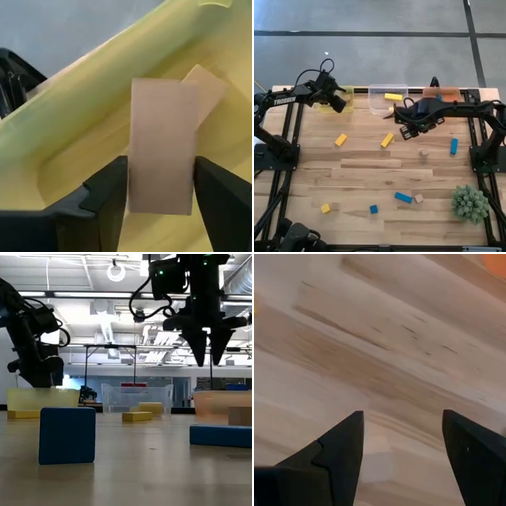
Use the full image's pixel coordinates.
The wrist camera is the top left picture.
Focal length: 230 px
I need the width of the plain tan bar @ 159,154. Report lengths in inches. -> 1.1in
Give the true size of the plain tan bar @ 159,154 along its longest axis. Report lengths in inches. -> 2.4in
